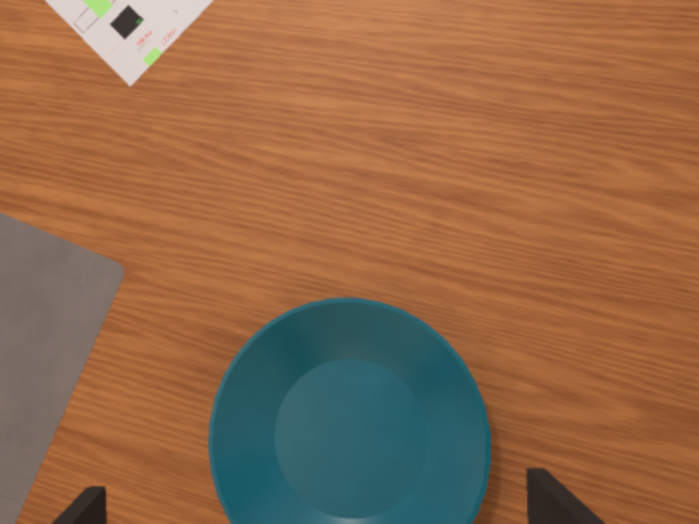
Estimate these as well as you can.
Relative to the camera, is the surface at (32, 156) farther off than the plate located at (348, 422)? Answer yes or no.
yes
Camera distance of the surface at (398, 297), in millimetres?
427
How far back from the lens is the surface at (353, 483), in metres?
0.408
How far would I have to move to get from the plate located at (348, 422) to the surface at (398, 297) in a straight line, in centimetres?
8.8
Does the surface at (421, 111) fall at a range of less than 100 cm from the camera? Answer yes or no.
yes
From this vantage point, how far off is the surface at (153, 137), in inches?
19.0
